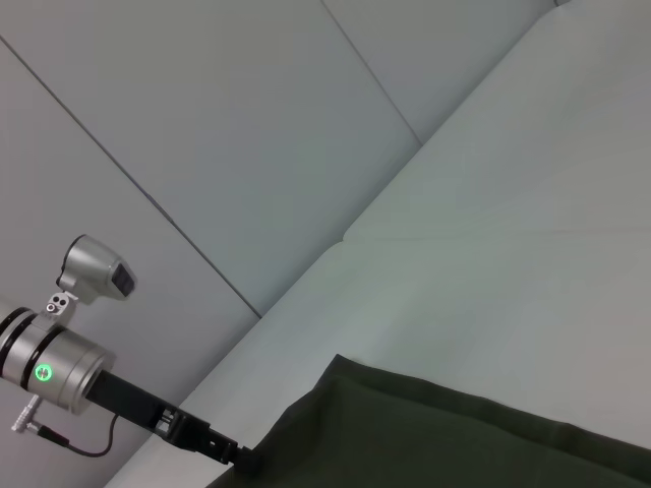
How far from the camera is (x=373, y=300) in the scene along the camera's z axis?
678 millimetres

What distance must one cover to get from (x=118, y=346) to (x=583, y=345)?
23.35 inches

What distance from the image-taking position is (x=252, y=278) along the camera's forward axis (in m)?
0.88

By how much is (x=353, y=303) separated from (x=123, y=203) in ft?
1.09

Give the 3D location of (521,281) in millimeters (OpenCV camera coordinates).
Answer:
(161, 29, 523)

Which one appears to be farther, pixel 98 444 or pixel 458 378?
pixel 98 444

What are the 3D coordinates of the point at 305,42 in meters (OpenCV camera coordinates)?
(-0.038, -0.301, 0.911)

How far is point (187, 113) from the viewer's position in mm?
835

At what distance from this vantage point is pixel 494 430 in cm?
41.0

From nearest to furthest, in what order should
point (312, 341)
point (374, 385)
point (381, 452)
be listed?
point (381, 452) < point (374, 385) < point (312, 341)

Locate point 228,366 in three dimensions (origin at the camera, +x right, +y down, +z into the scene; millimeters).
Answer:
(-135, 158, 809)

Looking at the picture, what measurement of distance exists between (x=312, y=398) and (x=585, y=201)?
1.010 ft

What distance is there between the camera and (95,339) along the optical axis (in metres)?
0.79

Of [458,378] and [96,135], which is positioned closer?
[458,378]

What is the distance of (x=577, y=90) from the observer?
2.489 ft

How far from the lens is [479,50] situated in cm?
105.7

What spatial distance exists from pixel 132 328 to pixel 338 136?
1.336ft

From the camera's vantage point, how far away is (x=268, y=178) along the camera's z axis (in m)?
0.89

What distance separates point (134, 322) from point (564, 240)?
0.55 meters

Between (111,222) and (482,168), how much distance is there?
18.69 inches

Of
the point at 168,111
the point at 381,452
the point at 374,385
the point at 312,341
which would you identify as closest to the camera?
the point at 381,452

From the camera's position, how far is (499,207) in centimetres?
65.2

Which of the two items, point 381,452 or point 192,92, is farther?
point 192,92
